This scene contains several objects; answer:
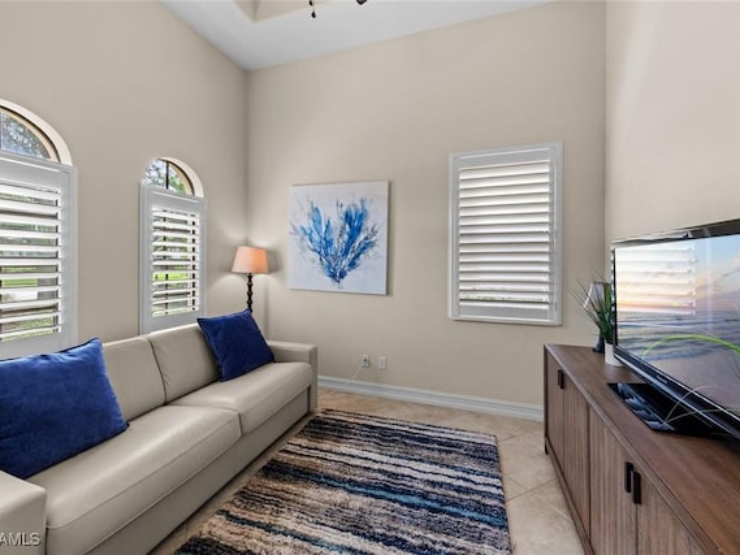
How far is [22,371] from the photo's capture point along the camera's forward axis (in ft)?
5.13

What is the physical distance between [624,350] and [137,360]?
2.71m

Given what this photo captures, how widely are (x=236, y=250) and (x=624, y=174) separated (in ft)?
11.2

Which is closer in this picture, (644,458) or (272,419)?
(644,458)

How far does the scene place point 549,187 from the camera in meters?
2.94

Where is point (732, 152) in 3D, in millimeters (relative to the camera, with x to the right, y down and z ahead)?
(1367, -470, 1384)

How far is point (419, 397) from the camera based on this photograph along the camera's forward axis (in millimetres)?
3365

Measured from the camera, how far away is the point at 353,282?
356 cm

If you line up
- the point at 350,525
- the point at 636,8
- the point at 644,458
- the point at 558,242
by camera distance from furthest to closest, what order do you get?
1. the point at 558,242
2. the point at 636,8
3. the point at 350,525
4. the point at 644,458

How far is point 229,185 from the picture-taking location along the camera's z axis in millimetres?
3716

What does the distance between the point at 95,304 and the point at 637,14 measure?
12.7 feet

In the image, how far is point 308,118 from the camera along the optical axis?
12.2ft

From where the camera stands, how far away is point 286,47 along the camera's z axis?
11.6 ft

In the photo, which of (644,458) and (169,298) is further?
(169,298)

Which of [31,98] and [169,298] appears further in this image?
[169,298]

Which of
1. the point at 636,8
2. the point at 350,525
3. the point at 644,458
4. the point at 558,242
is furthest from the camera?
the point at 558,242

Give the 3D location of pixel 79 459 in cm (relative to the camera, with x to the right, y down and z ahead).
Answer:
(-124, 78, 154)

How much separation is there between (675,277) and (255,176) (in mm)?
3673

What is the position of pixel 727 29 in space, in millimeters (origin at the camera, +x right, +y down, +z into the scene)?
(1373, -953, 1410)

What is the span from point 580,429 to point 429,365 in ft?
5.72

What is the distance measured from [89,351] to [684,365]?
261cm

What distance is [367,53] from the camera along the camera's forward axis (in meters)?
3.50

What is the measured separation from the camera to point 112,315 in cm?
256
